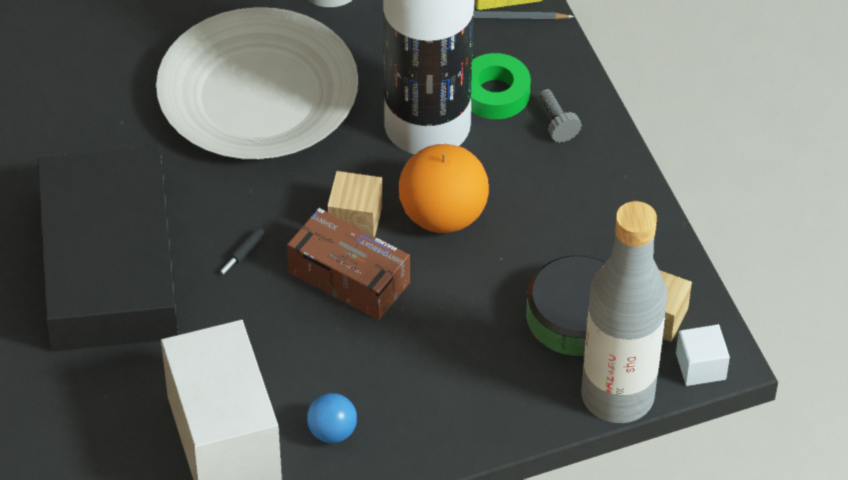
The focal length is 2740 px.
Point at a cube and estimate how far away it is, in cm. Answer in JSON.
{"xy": [357, 200], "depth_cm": 232.1}
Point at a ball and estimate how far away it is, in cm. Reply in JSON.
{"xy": [332, 418], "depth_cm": 218.7}
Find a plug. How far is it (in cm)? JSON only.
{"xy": [244, 248], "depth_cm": 232.6}
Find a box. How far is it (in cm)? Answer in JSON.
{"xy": [221, 405], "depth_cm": 213.9}
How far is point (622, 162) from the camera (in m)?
2.399
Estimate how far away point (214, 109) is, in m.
2.429
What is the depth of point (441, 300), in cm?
230.5
